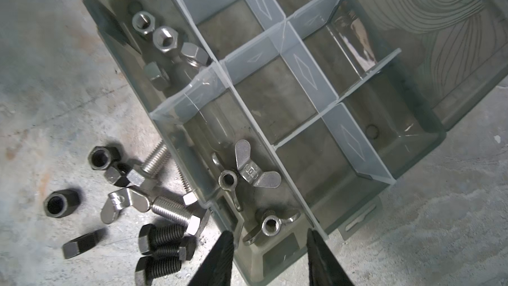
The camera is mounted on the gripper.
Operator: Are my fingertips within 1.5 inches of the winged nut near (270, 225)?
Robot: No.
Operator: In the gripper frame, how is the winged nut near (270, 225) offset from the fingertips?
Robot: Right by 0.2 inches, down by 2.6 inches, forward by 2.4 inches.
